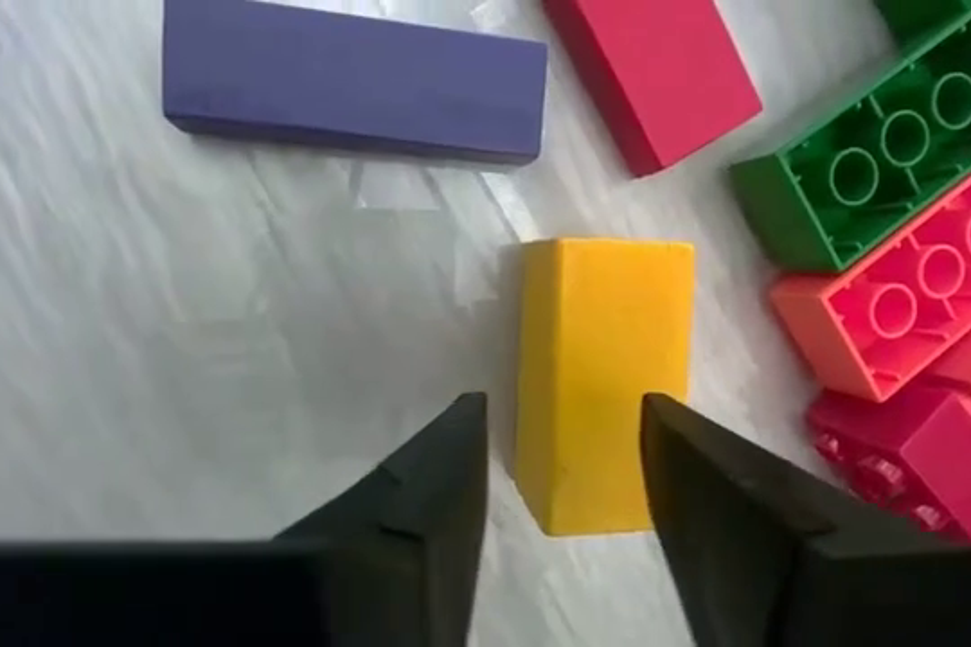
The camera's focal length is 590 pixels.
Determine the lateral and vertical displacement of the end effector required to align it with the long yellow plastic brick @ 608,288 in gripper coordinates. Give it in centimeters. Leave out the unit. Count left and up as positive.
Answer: [-1.0, 2.2]
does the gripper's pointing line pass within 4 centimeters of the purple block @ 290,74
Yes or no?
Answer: no
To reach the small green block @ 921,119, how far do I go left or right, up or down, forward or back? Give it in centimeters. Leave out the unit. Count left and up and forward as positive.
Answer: [-8.4, 5.3, 4.3]
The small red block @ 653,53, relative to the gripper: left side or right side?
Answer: right
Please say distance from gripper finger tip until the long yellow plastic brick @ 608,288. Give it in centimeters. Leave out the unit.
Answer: 2.7
